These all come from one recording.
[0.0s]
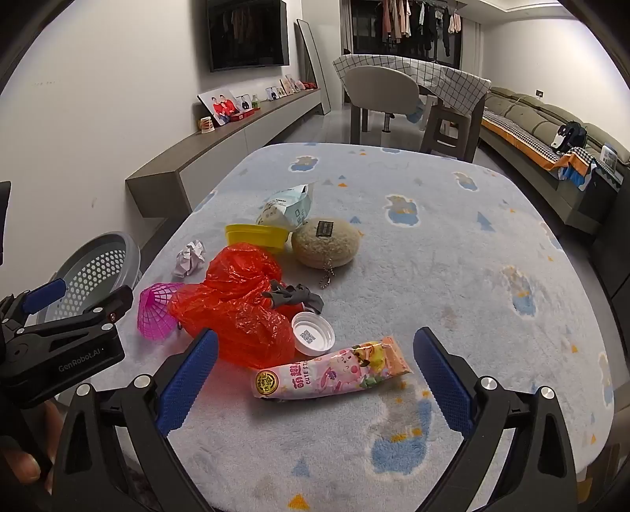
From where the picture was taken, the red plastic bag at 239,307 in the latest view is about 17.0cm away.
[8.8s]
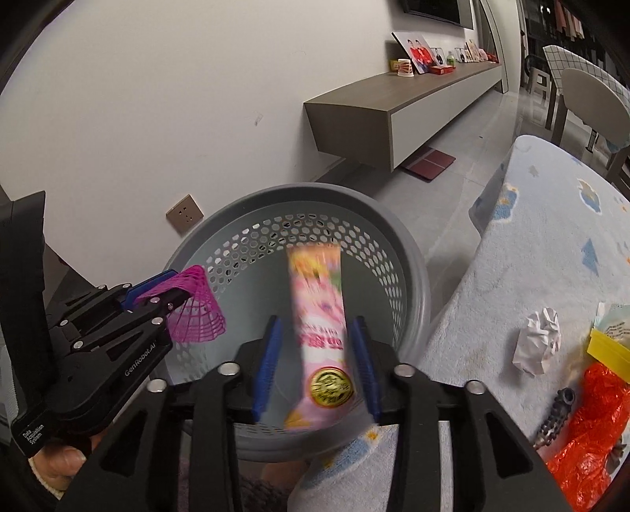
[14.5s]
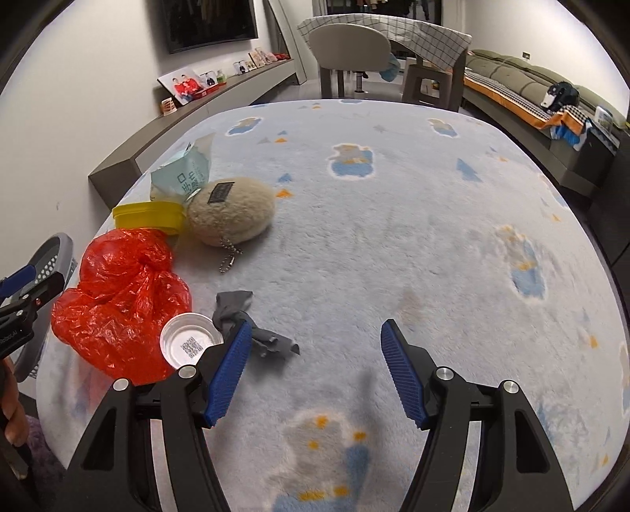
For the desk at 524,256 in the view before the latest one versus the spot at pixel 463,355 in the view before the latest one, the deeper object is the desk at 524,256 in the view before the latest one.
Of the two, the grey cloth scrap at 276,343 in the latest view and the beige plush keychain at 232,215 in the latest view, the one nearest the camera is the grey cloth scrap.
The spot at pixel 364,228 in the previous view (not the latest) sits 23.7cm from the camera.
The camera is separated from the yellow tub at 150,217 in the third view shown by 15.5cm.
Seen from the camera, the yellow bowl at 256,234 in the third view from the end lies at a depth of 23.3cm.
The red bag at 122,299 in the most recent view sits 12.2cm from the camera.
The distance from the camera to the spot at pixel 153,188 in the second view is 50.2cm.
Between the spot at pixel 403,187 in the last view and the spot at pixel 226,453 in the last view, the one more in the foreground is the spot at pixel 226,453 in the last view.
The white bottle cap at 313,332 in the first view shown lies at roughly 21.3cm from the camera.
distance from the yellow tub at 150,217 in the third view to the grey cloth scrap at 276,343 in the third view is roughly 13.8cm
